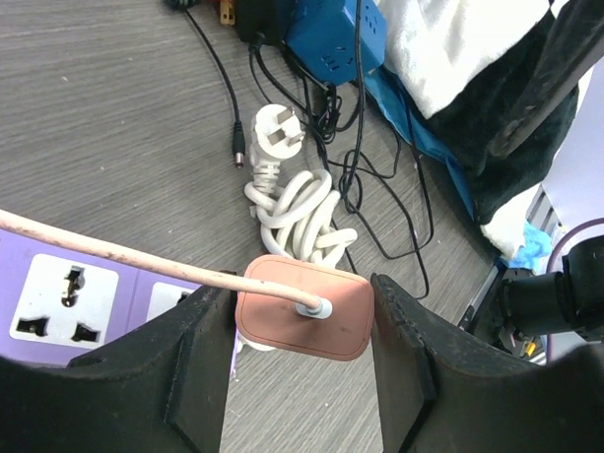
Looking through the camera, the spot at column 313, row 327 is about 5.1 inches away.
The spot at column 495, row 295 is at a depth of 17.8 inches.
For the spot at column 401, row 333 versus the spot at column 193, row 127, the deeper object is the spot at column 193, row 127.
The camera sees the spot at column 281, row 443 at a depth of 9.7 inches.
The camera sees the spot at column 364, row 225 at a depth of 14.2 inches.
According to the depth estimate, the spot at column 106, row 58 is 9.9 inches from the camera.
